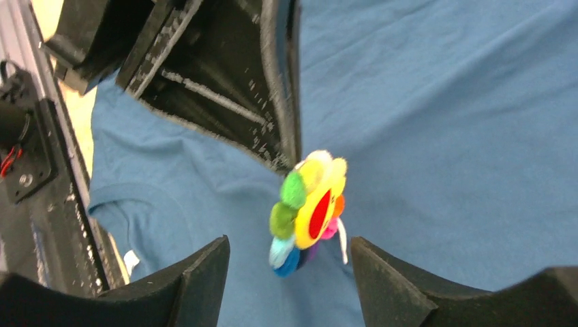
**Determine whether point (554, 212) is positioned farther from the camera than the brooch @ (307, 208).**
Yes

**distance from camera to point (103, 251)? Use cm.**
I'd estimate 31.8cm.

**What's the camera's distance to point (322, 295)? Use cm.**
23.7cm, roughly.

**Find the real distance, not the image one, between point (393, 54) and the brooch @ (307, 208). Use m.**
0.191m

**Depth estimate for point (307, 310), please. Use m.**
It's 0.237m away.

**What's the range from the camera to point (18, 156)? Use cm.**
It's roughly 37.9cm from the lens.

